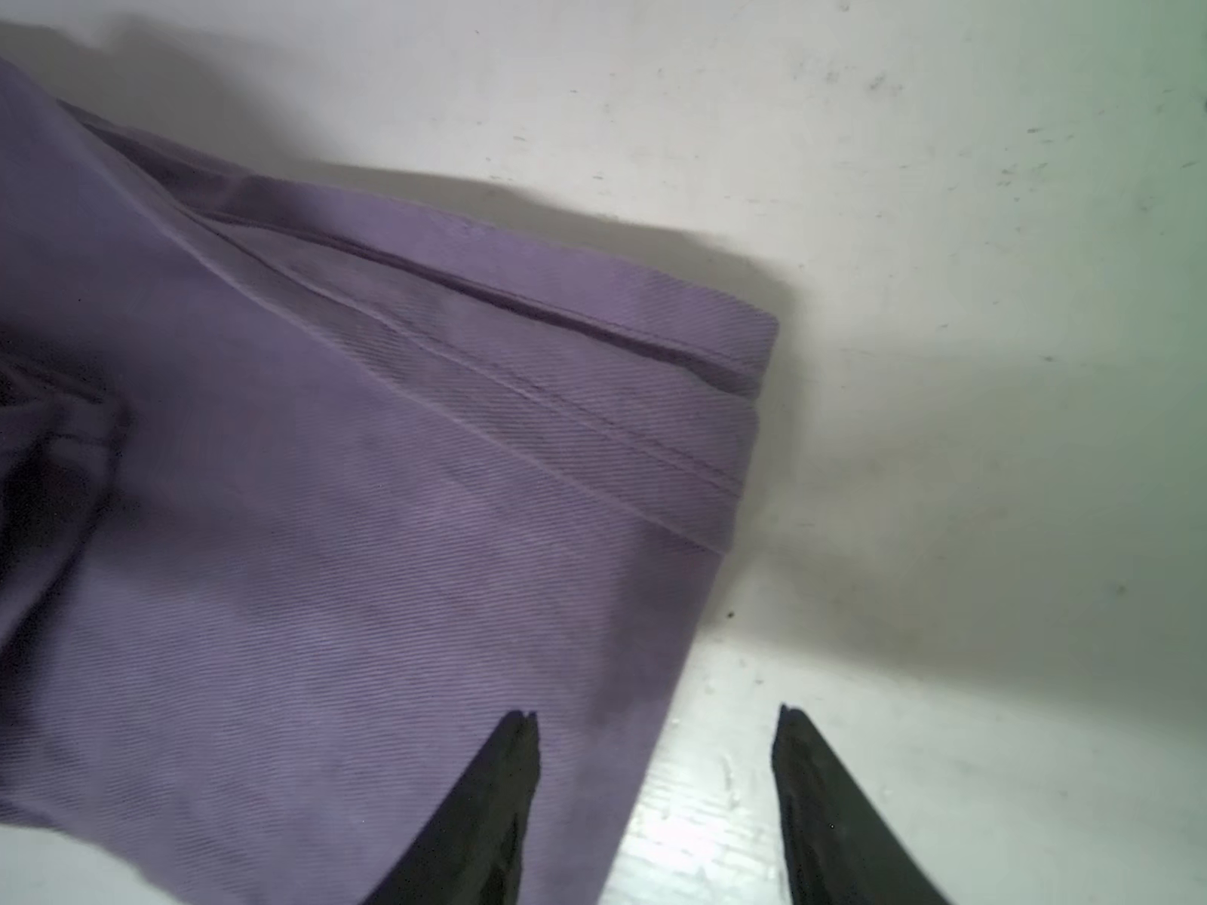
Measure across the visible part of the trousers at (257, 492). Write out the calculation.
Physical size ≈ 19.1 cm
Edge pixels: (128, 863), (362, 195)
Size in pixels = √((362 − 128)² + (863 − 195)²) = 708 px
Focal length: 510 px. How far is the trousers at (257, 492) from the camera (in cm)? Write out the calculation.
Depth = focal length × physical size / size in pixels = 510 × 19.1 / 708 = 13.8 cm
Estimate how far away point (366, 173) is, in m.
0.185
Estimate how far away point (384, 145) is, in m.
0.185
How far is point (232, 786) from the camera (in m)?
0.140
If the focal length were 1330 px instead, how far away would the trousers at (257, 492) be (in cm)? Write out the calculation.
Depth = focal length × physical size / size in pixels = 1330 × 19.1 / 708 = 35.9 cm
